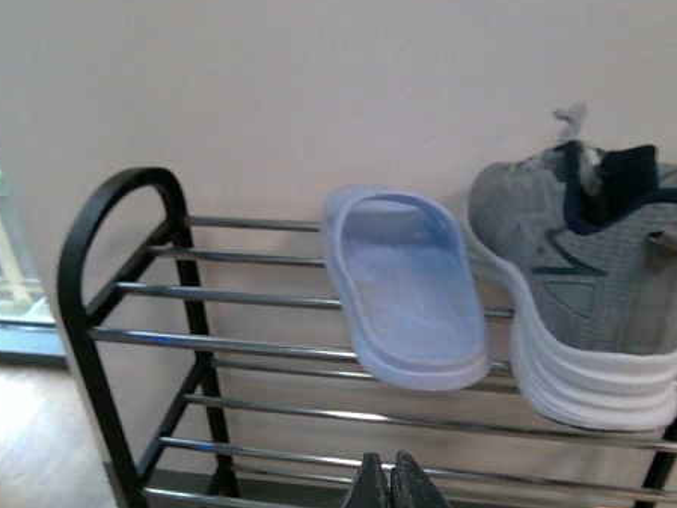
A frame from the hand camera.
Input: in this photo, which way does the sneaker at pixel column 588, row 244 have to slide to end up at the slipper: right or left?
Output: Left.
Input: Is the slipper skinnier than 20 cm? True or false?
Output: True.
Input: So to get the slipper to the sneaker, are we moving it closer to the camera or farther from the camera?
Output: Closer.
